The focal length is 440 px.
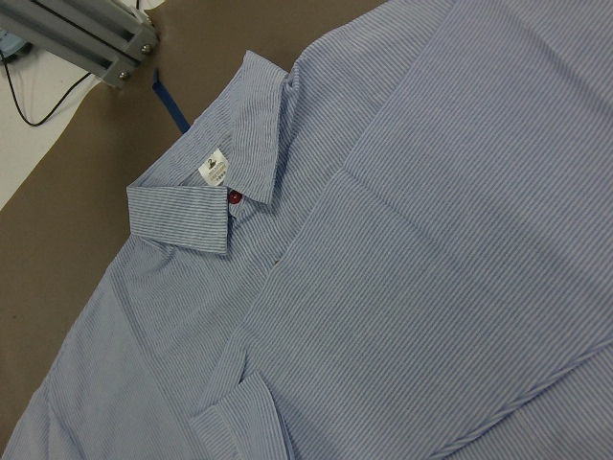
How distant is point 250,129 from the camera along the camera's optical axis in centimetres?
34.3

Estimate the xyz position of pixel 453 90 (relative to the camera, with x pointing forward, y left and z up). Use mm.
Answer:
(285, -94, 89)

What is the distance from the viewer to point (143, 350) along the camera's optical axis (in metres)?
0.37

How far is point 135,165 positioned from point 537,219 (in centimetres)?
33.3

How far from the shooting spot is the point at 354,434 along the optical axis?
11.08 inches

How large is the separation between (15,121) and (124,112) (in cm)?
38.3

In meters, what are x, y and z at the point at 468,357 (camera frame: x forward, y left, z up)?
(0.260, -0.095, -0.076)

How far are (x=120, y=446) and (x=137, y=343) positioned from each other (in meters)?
0.09

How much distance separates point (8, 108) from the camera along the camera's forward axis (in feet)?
2.27

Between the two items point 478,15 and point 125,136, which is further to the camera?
point 125,136

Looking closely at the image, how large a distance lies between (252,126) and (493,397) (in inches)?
9.69

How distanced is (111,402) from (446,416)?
0.28 meters

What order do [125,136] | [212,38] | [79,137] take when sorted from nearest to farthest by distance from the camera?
1. [212,38]
2. [125,136]
3. [79,137]

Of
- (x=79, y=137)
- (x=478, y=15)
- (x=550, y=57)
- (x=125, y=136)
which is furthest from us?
(x=79, y=137)

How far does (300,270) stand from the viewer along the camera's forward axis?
0.32m

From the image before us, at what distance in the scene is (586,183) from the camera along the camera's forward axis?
0.24 metres

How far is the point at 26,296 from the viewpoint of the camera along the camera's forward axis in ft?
1.49

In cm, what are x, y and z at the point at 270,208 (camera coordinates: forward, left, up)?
(33.8, 2.8, 1.5)

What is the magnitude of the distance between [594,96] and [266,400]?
0.28m

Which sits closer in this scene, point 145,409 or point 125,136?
point 145,409

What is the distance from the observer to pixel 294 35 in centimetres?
34.8

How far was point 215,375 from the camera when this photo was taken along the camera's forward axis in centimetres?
33.7

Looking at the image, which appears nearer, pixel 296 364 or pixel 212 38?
pixel 296 364
